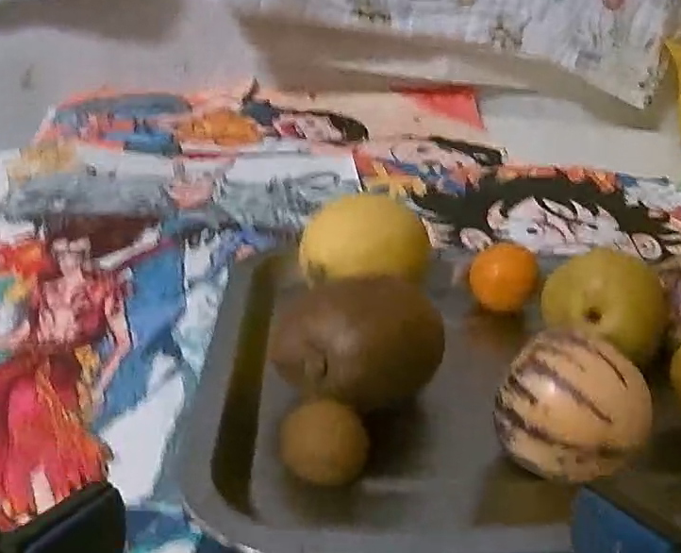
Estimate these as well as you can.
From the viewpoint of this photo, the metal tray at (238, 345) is 26.9 cm away.
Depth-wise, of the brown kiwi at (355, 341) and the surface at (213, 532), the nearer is the surface at (213, 532).
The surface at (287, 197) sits 43.5 cm from the camera.
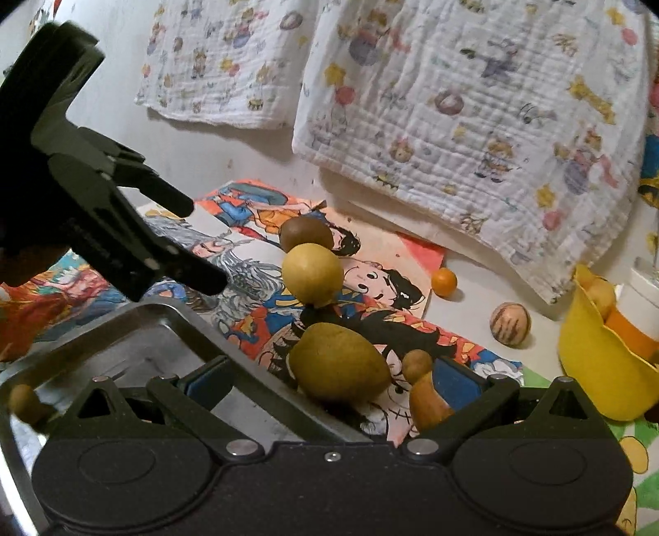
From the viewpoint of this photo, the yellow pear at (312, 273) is 27.7 cm away.
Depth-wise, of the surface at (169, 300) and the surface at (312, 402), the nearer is the surface at (312, 402).
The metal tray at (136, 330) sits 21.7 cm from the camera.
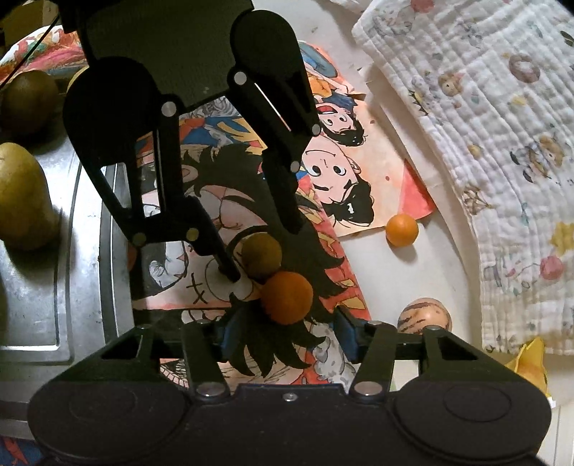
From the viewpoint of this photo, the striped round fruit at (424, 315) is 19.7 cm away.
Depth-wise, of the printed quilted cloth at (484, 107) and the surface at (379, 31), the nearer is the printed quilted cloth at (484, 107).
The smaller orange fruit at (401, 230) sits 24.6 cm from the camera.
